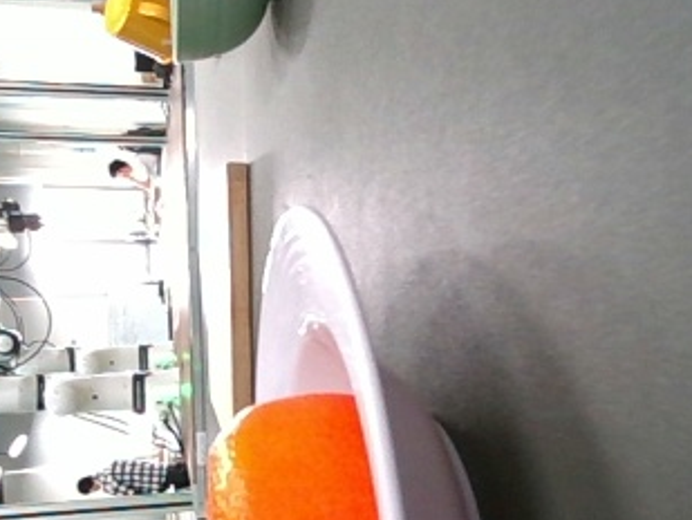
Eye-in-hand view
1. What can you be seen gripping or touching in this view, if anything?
Nothing; no gripper is visible
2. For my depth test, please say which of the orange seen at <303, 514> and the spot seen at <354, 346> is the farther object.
Of the orange seen at <303, 514> and the spot seen at <354, 346>, the more remote from the camera is the orange.
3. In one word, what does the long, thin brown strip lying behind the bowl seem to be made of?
Wood
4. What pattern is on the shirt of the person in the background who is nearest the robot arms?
The shirt has a black and white checkered pattern.
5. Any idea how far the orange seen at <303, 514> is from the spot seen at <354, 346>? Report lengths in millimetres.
The direct distance between the orange seen at <303, 514> and the spot seen at <354, 346> works out to 51 mm.
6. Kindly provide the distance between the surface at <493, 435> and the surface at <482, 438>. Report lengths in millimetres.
The surface at <493, 435> and the surface at <482, 438> are 6 mm apart.
